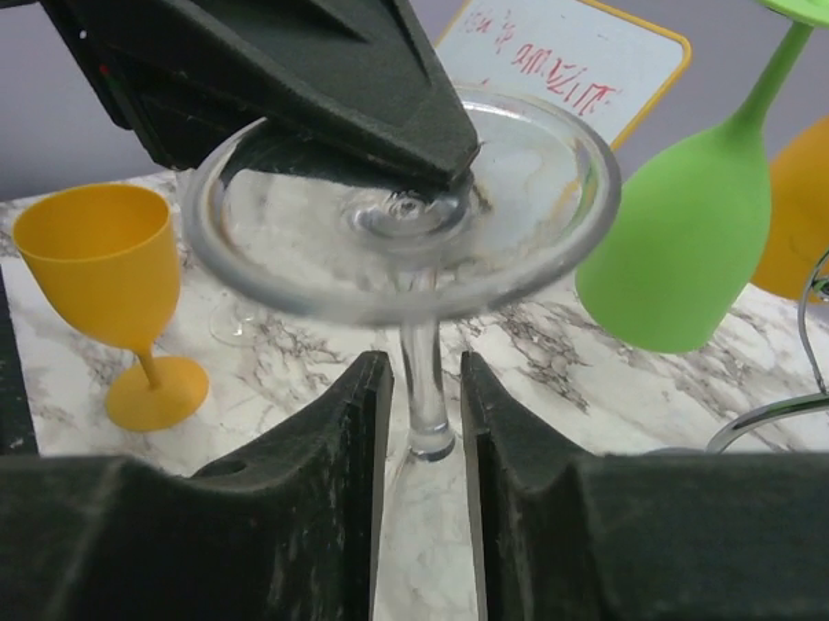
Q: How far to the left or right of where the gripper is pointing is the stem at (752, 111)?
A: 13.5 cm to the right.
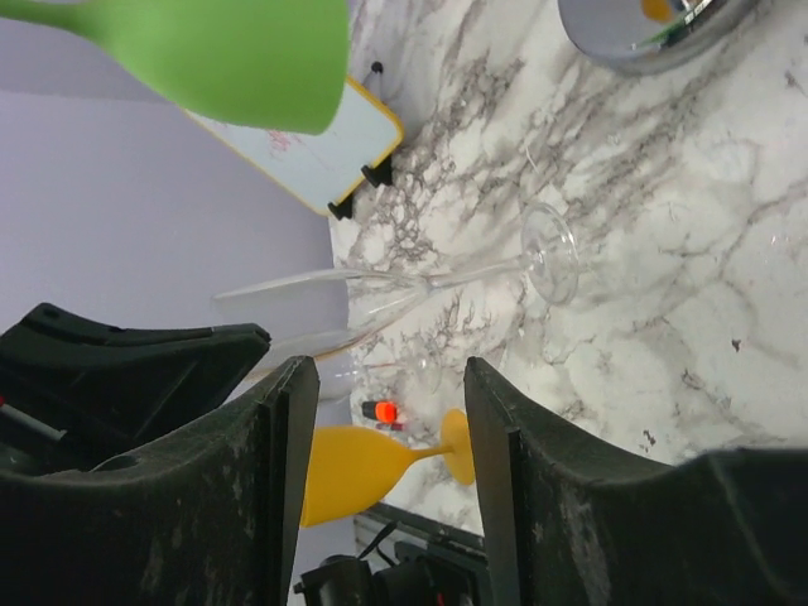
Q: How far to the left or right of where the gripper is pointing is the stem at (445, 280)?
A: 4.5 cm to the right.
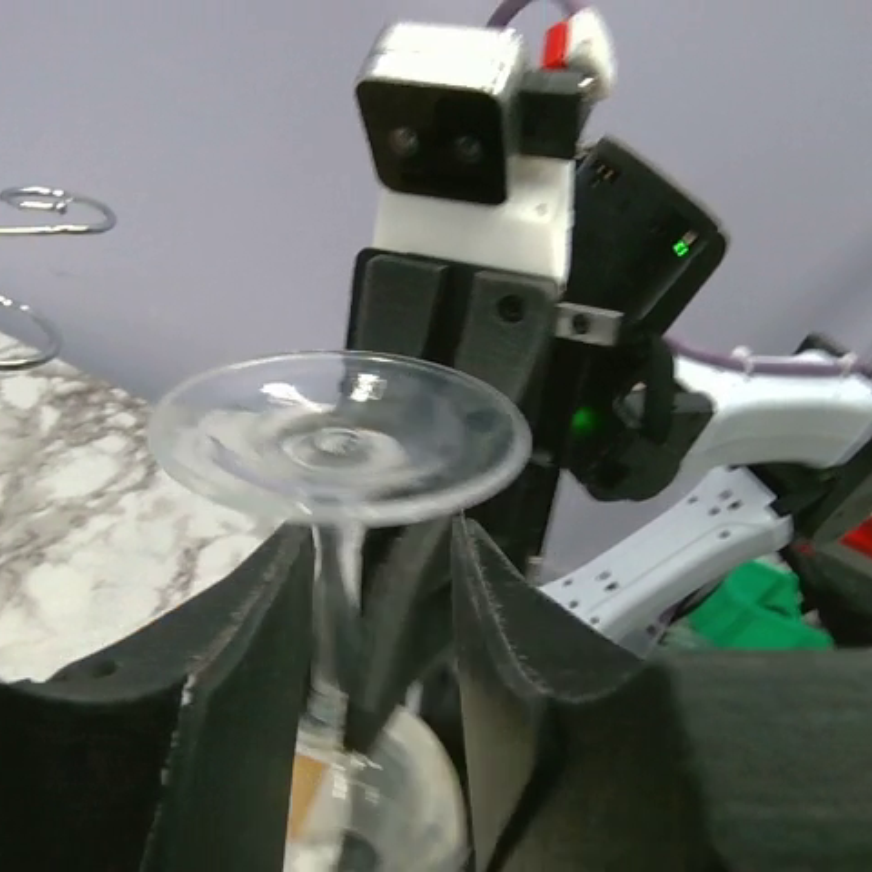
Q: How far to the left or right of where the gripper is pointing is the stem at (326, 644)?
A: 1.3 cm to the left.
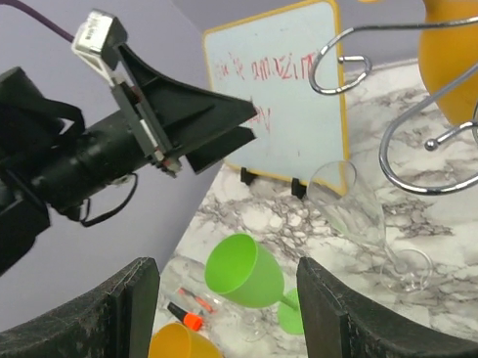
Q: How far to the left or right of where the gripper is pointing is the stem at (429, 4)?
A: 14.3 cm to the right.
